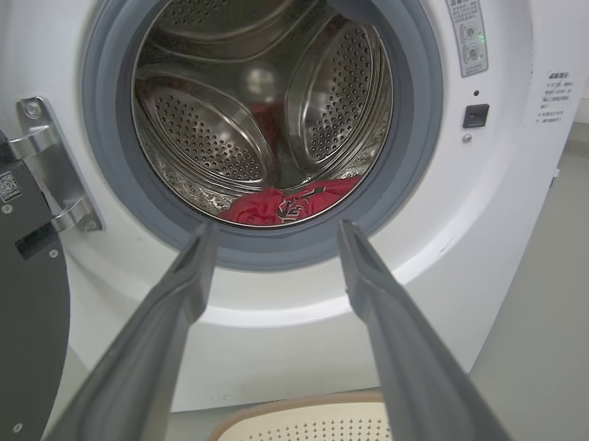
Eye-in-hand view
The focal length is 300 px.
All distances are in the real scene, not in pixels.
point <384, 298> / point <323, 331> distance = 38.7 cm
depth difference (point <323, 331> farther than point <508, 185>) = 10.6 cm
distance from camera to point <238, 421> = 39.7 cm
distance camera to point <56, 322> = 27.5 cm
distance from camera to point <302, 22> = 55.9 cm
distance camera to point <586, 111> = 135.8 cm
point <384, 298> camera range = 7.2 cm
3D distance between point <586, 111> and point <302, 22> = 154.6 cm
